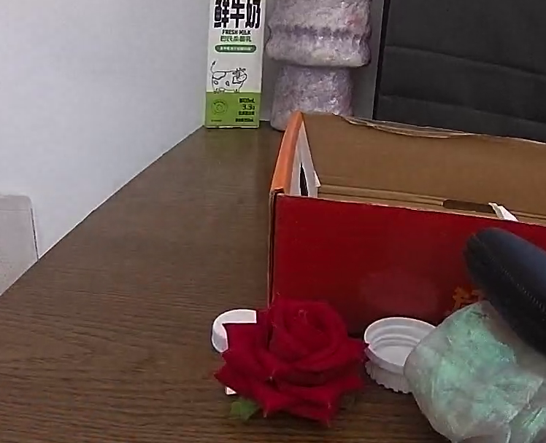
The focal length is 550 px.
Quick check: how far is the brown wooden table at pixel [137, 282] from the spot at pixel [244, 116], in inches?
17.4 inches
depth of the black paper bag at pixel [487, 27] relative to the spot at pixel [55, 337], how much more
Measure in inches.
13.9 inches
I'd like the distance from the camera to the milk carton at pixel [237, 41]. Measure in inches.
26.8 inches
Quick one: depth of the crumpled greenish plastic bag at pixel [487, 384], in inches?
6.8 inches
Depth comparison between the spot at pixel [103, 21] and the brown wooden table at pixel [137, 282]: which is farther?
the spot at pixel [103, 21]
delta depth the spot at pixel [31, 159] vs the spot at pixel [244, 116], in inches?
7.0 inches
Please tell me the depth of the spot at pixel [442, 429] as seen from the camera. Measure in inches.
7.1 inches
